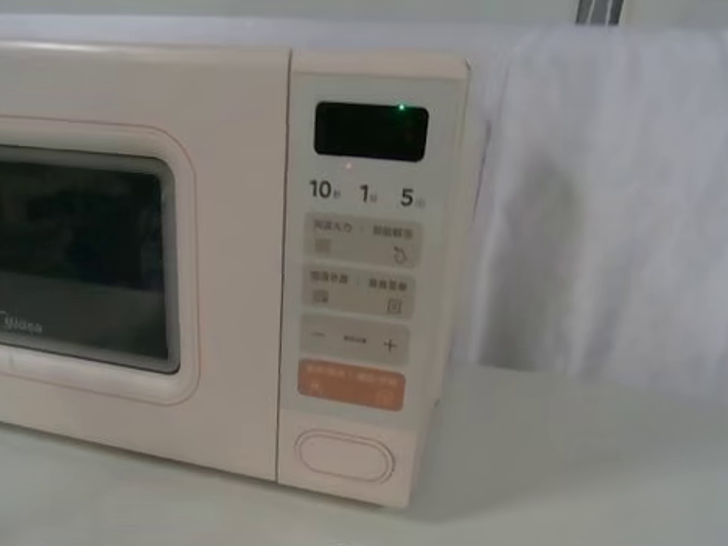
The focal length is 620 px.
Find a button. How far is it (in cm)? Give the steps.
Location: (333, 453)
Edges: (295, 447), (392, 464)
Size in pixels = √((392 - 295)² + (464 - 447)²) = 98 px
Real size ≈ 5.7 cm
Distance = focal length · real size / size in pixels = 620 · 5.7 / 98 = 36.1 cm
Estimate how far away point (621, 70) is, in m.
0.537
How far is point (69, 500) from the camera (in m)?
0.367
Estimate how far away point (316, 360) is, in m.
0.334
